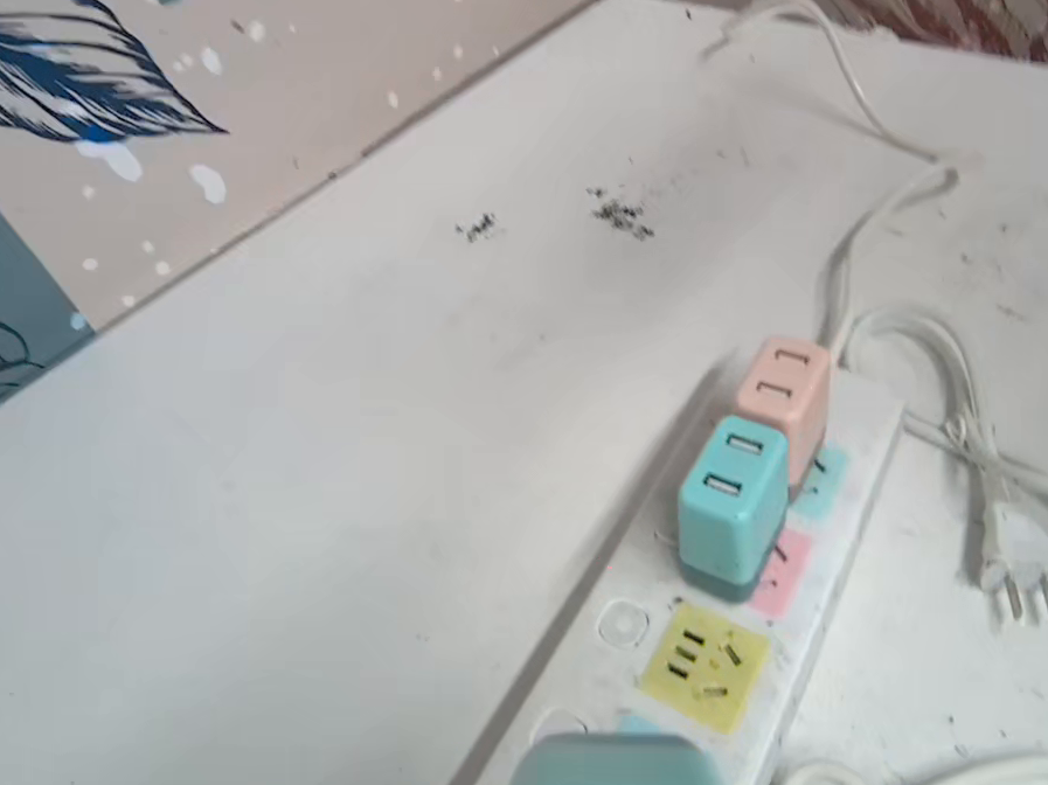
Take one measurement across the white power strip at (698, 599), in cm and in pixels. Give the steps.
Actual size ≈ 8.0 cm
Endpoints: (613, 550), (812, 666)
Size in the image = √((812 − 613)² + (666 − 550)²) = 230 px
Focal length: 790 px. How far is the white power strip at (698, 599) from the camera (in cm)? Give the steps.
Distance = focal length × actual size ÷ size in the image = 790 × 8.0 ÷ 230 = 27.5 cm
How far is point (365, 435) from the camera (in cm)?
39.9
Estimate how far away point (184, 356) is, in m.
0.457
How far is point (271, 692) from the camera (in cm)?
31.0
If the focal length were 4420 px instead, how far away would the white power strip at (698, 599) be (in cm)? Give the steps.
Distance = focal length × actual size ÷ size in the image = 4420 × 8.0 ÷ 230 = 153.7 cm
